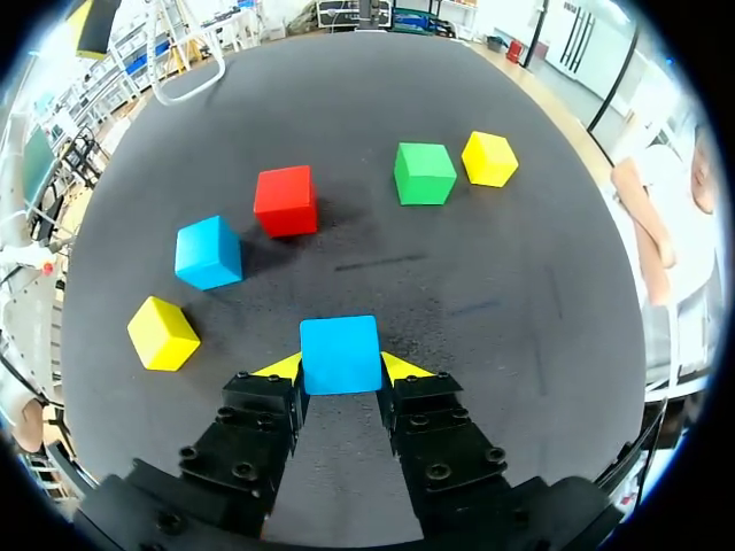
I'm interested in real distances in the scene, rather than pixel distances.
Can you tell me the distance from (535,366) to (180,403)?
0.737ft

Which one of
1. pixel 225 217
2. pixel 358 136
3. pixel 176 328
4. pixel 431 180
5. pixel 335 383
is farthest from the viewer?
pixel 358 136

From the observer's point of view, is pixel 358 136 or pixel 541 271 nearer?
pixel 541 271

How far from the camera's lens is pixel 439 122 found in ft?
0.61

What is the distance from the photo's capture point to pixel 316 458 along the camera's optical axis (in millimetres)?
98

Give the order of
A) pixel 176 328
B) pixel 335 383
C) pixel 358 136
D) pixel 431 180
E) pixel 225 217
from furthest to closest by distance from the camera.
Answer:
pixel 358 136 > pixel 225 217 > pixel 431 180 > pixel 176 328 > pixel 335 383

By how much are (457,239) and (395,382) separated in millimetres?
104

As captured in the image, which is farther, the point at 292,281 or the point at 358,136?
the point at 358,136

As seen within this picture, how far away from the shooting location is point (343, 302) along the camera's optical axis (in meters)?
0.13

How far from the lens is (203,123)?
0.20 metres

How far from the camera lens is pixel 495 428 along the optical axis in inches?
3.92

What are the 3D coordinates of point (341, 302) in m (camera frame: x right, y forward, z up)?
(-0.005, 0.130, -0.019)

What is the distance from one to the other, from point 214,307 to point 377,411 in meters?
0.11

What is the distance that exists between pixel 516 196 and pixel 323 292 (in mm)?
165

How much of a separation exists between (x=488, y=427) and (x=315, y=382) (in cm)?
10.7

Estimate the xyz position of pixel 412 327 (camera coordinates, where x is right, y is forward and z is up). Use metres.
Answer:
(0.033, 0.124, -0.033)

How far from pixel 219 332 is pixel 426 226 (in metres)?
0.14

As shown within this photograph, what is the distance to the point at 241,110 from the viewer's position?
202 mm

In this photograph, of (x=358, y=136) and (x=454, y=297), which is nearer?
(x=454, y=297)

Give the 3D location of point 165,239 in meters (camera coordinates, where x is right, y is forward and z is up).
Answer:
(-0.143, 0.147, 0.021)

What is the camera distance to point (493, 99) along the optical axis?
21.4cm

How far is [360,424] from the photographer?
106 millimetres

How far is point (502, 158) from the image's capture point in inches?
5.23
